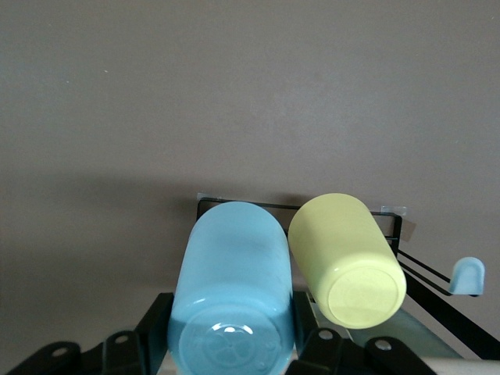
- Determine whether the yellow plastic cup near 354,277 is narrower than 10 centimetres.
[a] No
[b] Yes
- [b] Yes
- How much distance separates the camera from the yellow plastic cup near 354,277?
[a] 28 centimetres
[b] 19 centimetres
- [b] 19 centimetres
